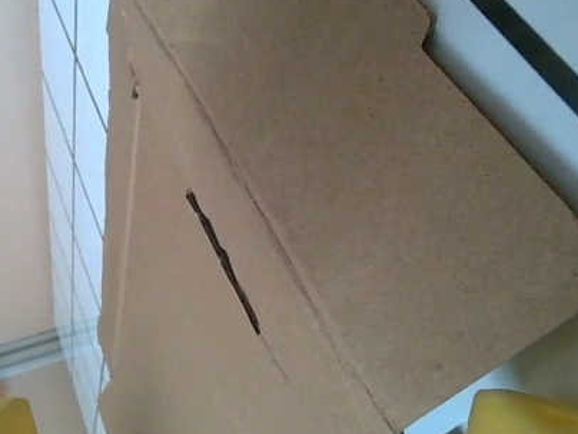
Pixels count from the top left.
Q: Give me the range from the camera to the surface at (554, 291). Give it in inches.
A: Roughly 3.5in
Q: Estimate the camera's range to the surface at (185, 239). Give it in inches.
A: Roughly 9.2in
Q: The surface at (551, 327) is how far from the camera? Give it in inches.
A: Roughly 3.6in
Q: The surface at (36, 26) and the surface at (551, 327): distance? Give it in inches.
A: Roughly 17.4in
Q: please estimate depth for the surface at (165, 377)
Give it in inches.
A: Roughly 12.3in
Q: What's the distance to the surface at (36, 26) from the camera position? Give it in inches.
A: Roughly 16.7in
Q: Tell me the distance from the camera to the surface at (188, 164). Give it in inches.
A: Roughly 8.3in
